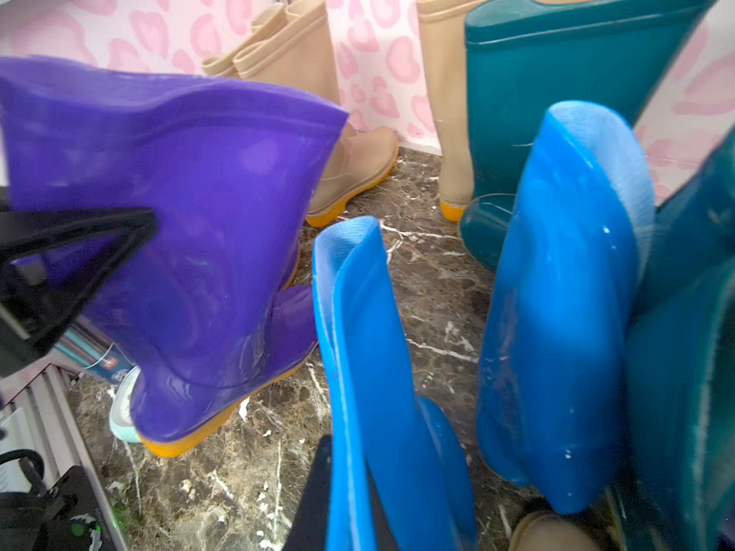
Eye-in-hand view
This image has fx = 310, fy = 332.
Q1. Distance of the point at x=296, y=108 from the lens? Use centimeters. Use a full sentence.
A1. Along the camera's viewing axis, the point at x=296, y=108 is 15.8 cm out.

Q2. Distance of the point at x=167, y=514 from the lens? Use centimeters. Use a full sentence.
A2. Along the camera's viewing axis, the point at x=167, y=514 is 34.0 cm out.

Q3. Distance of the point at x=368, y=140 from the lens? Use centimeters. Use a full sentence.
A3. Along the camera's viewing axis, the point at x=368, y=140 is 57.6 cm out.

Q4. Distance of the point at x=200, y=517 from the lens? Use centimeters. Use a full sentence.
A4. Along the camera's viewing axis, the point at x=200, y=517 is 33.4 cm out.

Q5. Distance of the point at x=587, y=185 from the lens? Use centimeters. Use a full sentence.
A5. Along the camera's viewing axis, the point at x=587, y=185 is 16.3 cm out.

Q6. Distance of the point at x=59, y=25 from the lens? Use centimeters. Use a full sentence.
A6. Along the camera's viewing axis, the point at x=59, y=25 is 36.8 cm out.

